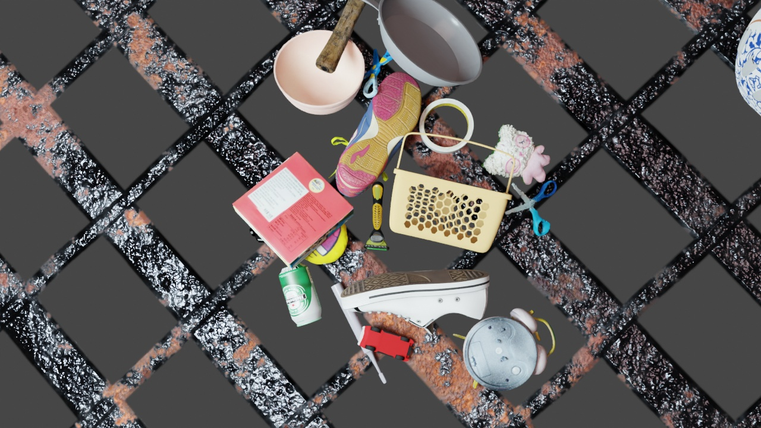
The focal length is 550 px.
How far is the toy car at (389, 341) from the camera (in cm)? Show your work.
Endpoints: (360, 335), (411, 352)
Physical size ≈ 9.1 cm
Size in pixels = sqrt((411 - 360)^2 + (352 - 335)^2) = 54 px
Depth = focal length * physical size / size in pixels = 550 * 9.1 / 54 = 92.7 cm
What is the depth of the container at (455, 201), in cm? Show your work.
Endpoints: (392, 188), (503, 216)
Physical size ≈ 18.6 cm
Size in pixels = sqrt((503 - 392)^2 + (216 - 188)^2) = 114 px
Depth = focal length * physical size / size in pixels = 550 * 18.6 / 114 = 89.7 cm
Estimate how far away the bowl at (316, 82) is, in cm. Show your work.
Endpoints: (273, 72), (364, 72)
Physical size ≈ 15.6 cm
Size in pixels = 364 - 273 = 91 px
Depth = focal length * physical size / size in pixels = 550 * 15.6 / 91 = 94.3 cm
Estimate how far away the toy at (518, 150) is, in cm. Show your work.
Endpoints: (490, 154), (544, 180)
Physical size ≈ 10.2 cm
Size in pixels = sqrt((544 - 490)^2 + (180 - 154)^2) = 60 px
Depth = focal length * physical size / size in pixels = 550 * 10.2 / 60 = 93.5 cm
